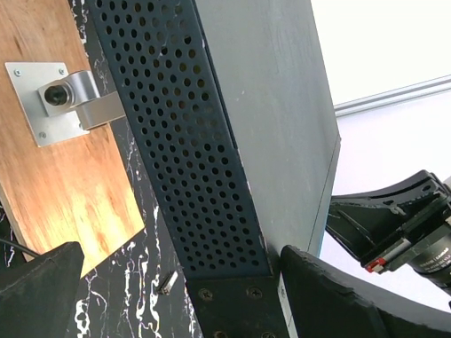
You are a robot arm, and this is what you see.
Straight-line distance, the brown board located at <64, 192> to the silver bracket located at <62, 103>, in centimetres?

around 10.9 cm

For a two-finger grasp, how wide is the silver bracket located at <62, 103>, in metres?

around 0.090 m

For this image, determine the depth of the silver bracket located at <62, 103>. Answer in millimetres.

around 414 mm

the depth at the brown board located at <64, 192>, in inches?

around 17.3 in

